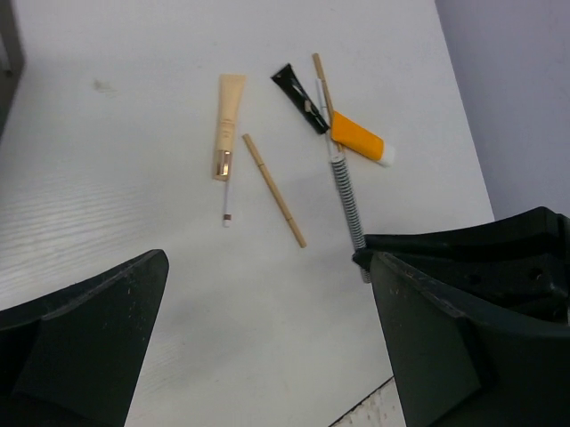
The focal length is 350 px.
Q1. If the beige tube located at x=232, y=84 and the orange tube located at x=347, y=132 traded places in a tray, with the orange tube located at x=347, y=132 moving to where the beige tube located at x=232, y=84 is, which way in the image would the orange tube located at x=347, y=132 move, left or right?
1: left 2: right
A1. 1

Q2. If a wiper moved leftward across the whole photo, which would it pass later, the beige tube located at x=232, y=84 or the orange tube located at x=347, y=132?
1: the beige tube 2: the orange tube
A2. 1

